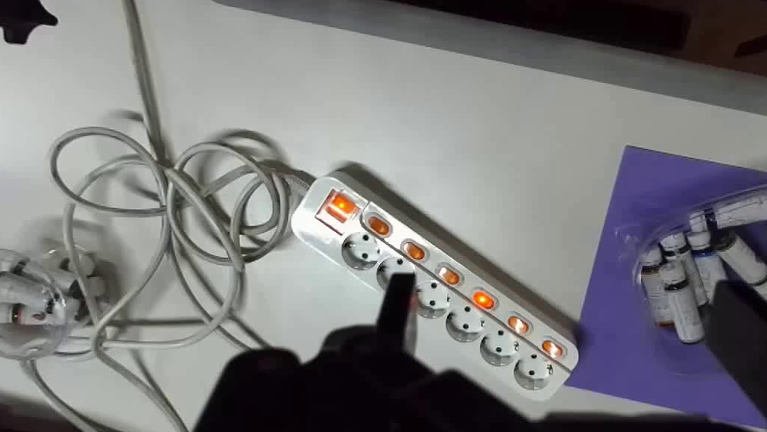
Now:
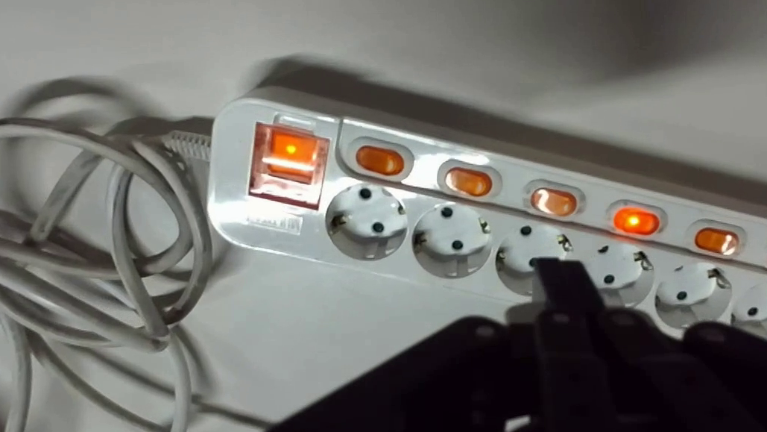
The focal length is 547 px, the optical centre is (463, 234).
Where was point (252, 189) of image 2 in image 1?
[316, 215]
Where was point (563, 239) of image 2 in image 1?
[449, 296]
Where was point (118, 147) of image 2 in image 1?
[264, 171]
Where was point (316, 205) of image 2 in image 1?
[341, 234]
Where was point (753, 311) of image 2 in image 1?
[531, 372]
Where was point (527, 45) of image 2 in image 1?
[466, 201]
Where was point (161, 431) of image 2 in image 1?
[209, 319]
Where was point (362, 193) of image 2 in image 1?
[364, 237]
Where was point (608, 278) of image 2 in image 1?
[465, 325]
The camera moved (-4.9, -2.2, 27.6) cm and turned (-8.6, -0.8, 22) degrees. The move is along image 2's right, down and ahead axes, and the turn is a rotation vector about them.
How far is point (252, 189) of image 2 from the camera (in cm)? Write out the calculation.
Same point in image 1: (316, 215)
Lens distortion: small
Without the rotation = (316, 215) rotated by (8.6, 0.8, -22) degrees = (311, 190)
Parallax in x = 311 - 252 = 59 px
Pixels from centre = 311 - 463 = -152 px
Depth = (focal length * move right - pixels from centre * move ahead) / parallax = (547 * (-4.9) - (-152) * 27.6) / 59 = (-2680.3 - (-4195.2)) / 59 = 1514.9 / 59 = 25.7 cm
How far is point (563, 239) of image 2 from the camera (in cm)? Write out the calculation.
Same point in image 1: (449, 296)
Lens distortion: small
Without the rotation = (449, 296) rotated by (8.6, 0.8, -22) degrees = (465, 215)
Parallax in x = 465 - 563 = -98 px
Pixels from centre = 465 - 463 = 2 px
Depth = (focal length * move right - pixels from centre * move ahead) / parallax = (547 * (-4.9) - 2 * 27.6) / (-98) = (-2680.3 - 55.2) / (-98) = -2735.5 / (-98) = 27.9 cm
